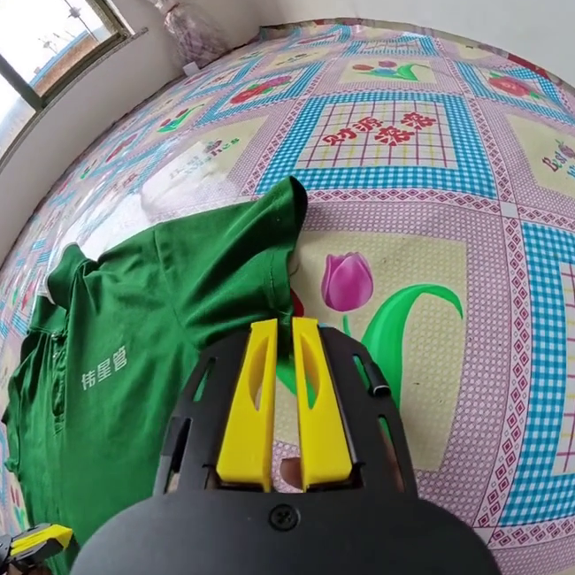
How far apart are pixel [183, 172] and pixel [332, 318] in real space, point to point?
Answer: I get 0.336 m.
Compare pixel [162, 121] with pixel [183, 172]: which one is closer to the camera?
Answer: Pixel [183, 172], by the look of it.
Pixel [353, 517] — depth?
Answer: It's roughly 0.037 m from the lens.
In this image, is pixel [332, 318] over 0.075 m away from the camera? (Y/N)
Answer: Y
